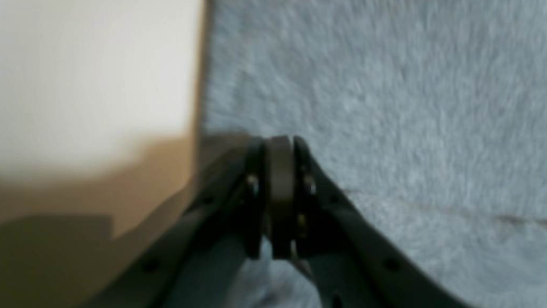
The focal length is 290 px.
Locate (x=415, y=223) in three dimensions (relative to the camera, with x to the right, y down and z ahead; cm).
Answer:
(7.1, 3.5, 14.1)

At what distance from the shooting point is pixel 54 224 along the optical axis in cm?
10.7

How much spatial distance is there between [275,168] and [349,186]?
5.0 cm

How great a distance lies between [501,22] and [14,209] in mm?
236

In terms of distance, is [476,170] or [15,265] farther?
[476,170]

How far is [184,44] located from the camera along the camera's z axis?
11.7 centimetres

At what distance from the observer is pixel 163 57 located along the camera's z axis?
0.115m

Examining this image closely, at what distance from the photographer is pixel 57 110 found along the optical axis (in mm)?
109

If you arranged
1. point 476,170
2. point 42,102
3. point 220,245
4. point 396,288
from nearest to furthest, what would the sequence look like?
point 396,288 → point 220,245 → point 42,102 → point 476,170

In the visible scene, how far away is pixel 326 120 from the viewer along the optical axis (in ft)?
0.425

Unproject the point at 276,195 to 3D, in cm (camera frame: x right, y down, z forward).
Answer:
(0.1, 1.4, 9.4)

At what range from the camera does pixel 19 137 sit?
0.106 m

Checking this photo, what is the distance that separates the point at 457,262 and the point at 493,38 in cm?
11.7

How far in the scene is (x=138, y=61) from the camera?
114 mm

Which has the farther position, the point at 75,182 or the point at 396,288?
the point at 75,182

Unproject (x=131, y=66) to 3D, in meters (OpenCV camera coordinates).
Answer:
(-0.055, -0.034, 0.113)

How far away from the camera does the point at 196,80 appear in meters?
0.117

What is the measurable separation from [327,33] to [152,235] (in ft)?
0.368

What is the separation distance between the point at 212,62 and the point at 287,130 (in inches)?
1.61

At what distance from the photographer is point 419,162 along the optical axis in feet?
0.463

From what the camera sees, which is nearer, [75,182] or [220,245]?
[220,245]

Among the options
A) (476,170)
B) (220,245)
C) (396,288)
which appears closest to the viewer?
(396,288)

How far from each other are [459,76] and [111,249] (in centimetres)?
17.7
